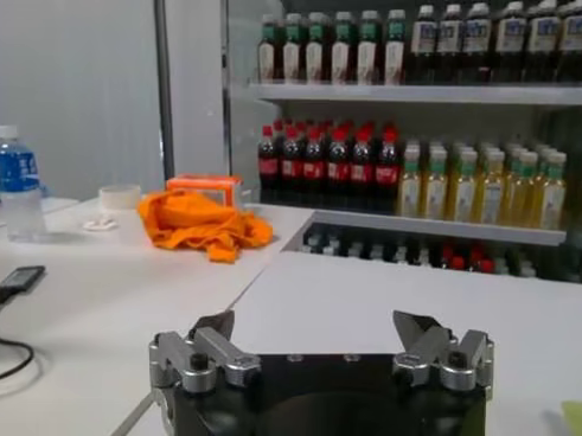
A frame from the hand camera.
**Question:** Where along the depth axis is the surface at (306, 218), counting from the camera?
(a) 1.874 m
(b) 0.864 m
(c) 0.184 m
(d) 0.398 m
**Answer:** (b)

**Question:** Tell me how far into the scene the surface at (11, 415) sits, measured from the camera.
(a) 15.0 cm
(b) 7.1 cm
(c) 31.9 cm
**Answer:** (c)

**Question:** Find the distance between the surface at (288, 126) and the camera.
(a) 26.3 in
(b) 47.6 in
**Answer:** (b)

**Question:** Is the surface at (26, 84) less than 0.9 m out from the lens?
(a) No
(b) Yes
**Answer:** (a)

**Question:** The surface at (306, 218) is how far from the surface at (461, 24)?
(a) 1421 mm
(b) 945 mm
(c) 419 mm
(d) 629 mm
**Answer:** (d)

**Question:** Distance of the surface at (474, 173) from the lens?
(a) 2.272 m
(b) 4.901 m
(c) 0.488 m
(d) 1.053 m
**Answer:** (d)

